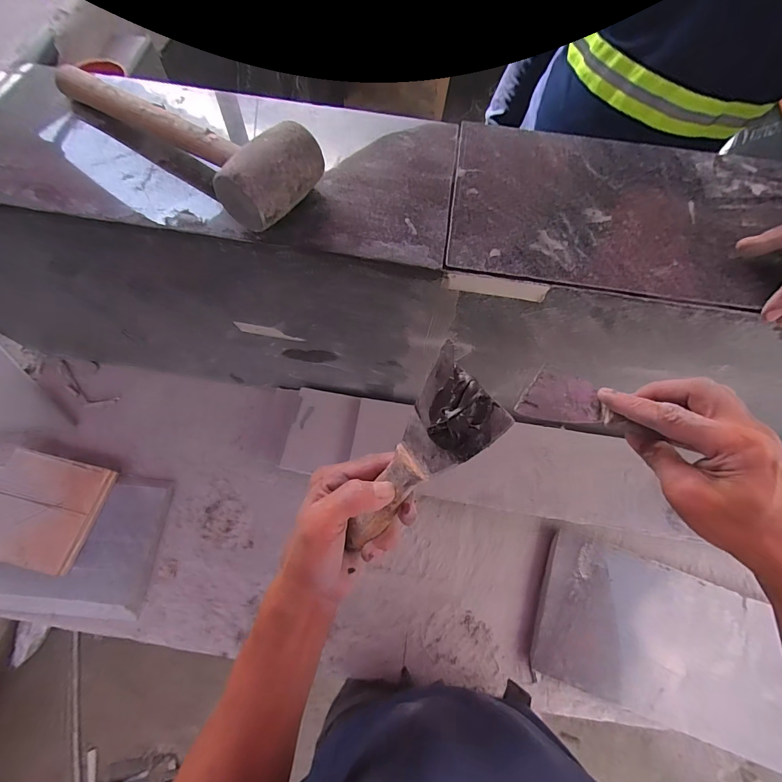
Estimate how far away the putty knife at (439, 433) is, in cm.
28.8
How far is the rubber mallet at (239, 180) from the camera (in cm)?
38.8
